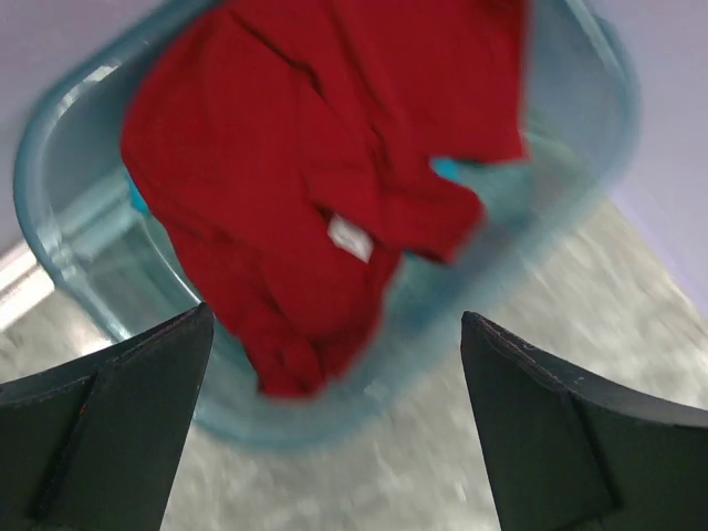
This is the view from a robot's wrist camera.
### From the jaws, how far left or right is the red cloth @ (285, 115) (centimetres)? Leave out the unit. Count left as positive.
3.3

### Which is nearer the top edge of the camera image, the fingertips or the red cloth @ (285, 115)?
the red cloth @ (285, 115)

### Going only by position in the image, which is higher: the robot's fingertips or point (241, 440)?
the robot's fingertips

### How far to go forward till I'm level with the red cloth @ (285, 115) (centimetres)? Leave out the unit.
13.7

